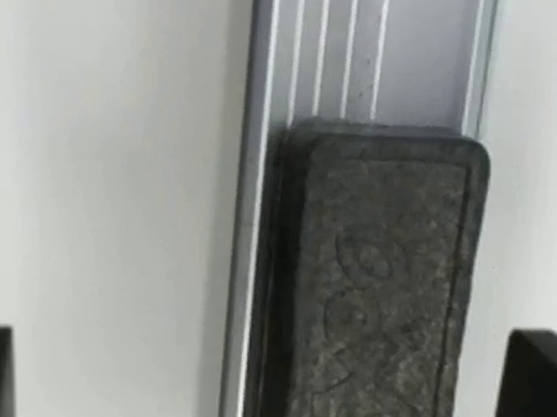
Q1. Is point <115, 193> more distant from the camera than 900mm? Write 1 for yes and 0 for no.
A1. 0

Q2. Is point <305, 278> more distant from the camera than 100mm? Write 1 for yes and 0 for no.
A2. 1

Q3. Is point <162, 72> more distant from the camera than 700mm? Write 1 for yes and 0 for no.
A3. 0

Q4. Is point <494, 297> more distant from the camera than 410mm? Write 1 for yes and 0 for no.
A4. 0

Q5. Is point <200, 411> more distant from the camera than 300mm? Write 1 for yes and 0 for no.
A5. 1

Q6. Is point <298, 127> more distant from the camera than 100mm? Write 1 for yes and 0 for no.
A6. 1

